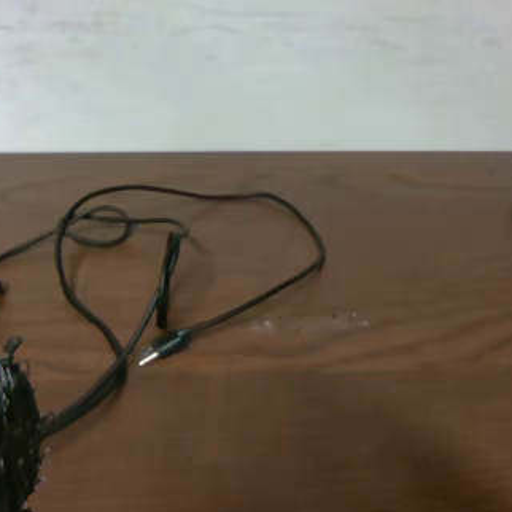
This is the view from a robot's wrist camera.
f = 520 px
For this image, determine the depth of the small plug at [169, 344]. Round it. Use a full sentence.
The small plug at [169, 344] appears at a camera distance of 34 cm.
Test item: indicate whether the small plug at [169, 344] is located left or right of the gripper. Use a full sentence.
The lateral correction needed for the small plug at [169, 344] is to the left.
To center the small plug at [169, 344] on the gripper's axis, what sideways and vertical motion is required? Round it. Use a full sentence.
To center the small plug at [169, 344] on the tool axis, the gripper moves 8 cm left and 13 cm down.
